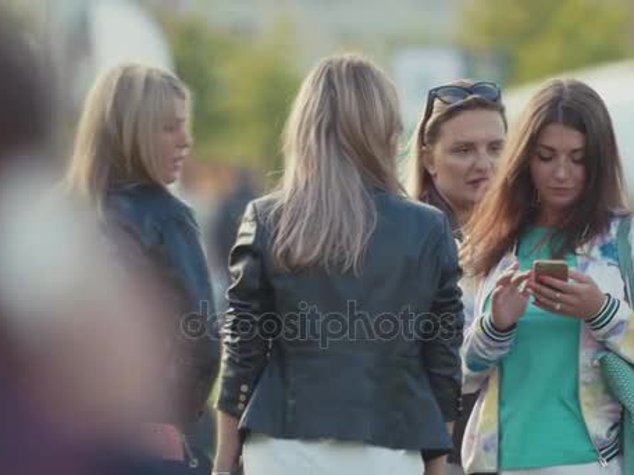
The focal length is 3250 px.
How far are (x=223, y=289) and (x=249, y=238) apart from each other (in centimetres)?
2054

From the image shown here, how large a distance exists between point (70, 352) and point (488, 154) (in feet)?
23.0

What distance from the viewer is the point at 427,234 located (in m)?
8.46

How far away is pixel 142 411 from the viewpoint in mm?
3990

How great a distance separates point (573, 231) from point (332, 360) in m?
0.99

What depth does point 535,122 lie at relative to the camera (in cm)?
916

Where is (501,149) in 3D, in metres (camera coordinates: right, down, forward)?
(0.61, -0.29, 10.70)

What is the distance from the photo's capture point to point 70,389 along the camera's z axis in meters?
3.68

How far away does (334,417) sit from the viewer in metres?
8.29

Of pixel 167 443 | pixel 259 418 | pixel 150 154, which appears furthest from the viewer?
pixel 150 154

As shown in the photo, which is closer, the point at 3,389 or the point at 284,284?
the point at 3,389

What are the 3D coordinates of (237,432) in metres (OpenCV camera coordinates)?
(-0.21, 0.52, 8.70)

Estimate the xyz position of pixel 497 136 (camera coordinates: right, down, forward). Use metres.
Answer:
(0.59, -0.33, 10.68)

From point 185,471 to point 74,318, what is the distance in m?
0.90

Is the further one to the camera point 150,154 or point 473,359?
point 150,154

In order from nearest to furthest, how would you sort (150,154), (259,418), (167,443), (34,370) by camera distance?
(34,370) < (167,443) < (259,418) < (150,154)

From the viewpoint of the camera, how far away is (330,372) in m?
8.32

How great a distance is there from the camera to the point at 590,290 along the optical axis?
8359mm

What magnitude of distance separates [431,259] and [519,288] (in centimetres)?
32

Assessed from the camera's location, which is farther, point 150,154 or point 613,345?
point 150,154

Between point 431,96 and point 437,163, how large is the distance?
0.26 meters

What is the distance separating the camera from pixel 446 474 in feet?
32.6

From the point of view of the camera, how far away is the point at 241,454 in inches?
347
